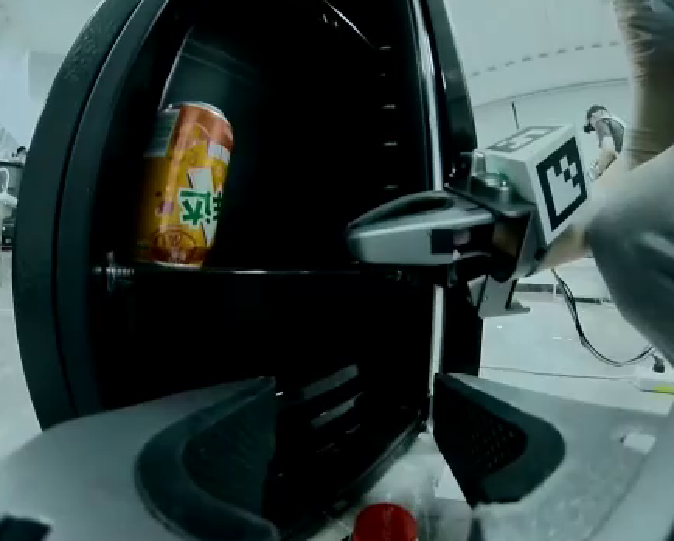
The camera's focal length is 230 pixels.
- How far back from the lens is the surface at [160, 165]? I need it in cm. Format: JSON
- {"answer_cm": 13.0}
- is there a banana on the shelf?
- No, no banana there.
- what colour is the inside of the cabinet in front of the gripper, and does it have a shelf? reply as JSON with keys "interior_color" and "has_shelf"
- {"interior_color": "black", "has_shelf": true}
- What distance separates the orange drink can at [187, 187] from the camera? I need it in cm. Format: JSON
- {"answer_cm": 14.0}
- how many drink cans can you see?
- There is one drink can.
